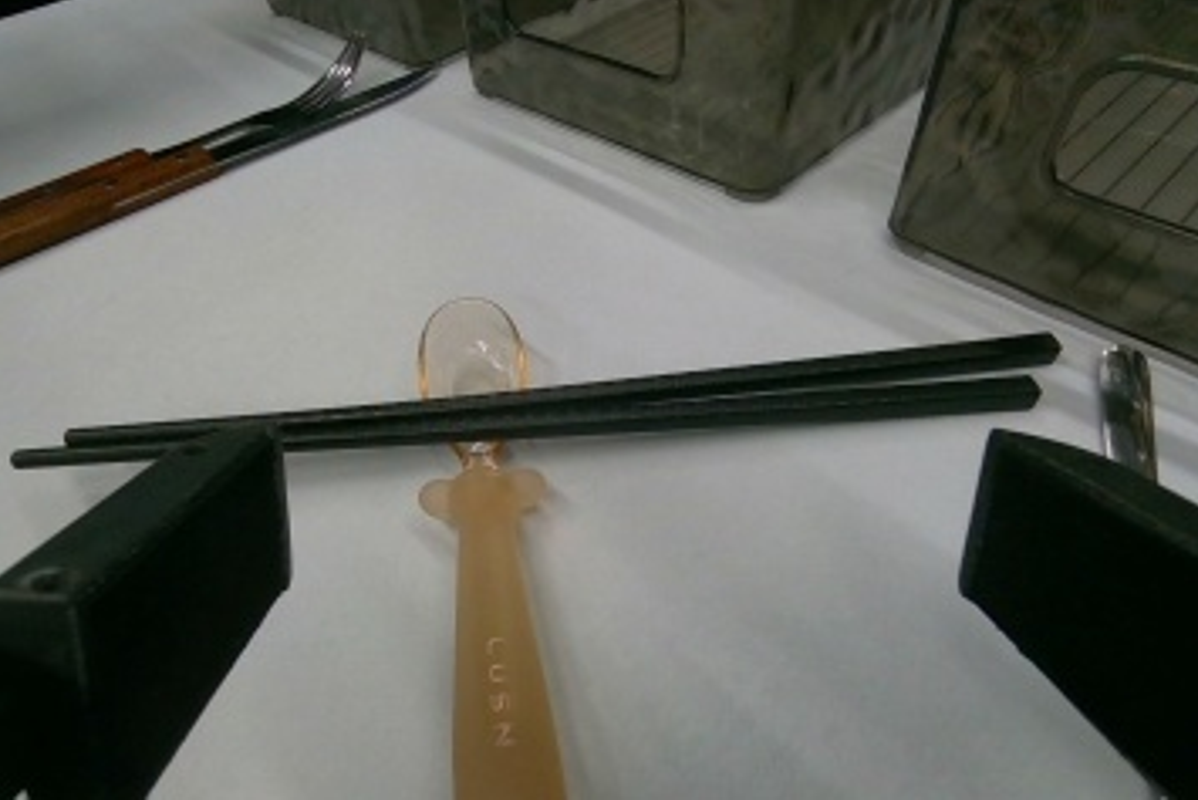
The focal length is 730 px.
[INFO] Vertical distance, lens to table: 138 millimetres.
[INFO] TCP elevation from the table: 49 millimetres.
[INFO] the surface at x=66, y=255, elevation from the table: 0 millimetres.
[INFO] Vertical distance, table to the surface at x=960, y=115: 40 millimetres.
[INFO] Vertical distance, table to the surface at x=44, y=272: 0 millimetres.
